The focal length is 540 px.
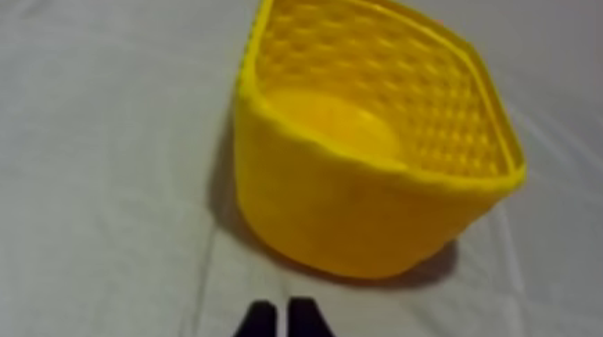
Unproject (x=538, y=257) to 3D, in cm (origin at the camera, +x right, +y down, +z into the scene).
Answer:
(20.2, 7.4, 42.3)

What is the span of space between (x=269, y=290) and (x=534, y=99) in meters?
0.474

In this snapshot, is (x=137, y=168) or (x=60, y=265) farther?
(x=137, y=168)

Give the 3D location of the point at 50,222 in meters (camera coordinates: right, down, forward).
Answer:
(-0.155, 0.032, 0.306)

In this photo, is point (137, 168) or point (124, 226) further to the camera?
point (137, 168)

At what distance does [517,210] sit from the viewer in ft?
1.512

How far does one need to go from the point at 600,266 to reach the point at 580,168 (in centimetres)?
15.1

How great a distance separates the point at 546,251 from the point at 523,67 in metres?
0.324

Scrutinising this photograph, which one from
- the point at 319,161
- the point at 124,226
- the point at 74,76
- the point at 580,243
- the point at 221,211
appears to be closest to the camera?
the point at 319,161

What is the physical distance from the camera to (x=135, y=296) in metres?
0.290

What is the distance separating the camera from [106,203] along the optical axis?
0.331 meters

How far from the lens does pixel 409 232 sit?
30.2 cm

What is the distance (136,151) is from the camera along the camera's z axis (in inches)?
14.63

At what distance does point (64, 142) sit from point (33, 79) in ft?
0.263

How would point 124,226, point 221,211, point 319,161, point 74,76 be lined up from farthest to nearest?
point 74,76 → point 221,211 → point 124,226 → point 319,161

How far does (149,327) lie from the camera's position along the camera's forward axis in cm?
27.8

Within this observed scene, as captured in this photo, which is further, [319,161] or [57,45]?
[57,45]

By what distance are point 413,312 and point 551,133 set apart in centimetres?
36.0

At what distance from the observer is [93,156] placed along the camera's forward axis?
35.7cm

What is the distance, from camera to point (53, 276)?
0.281 m

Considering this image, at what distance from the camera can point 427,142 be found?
417mm

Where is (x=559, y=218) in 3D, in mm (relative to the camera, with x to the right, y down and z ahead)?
(247, 46, 475)
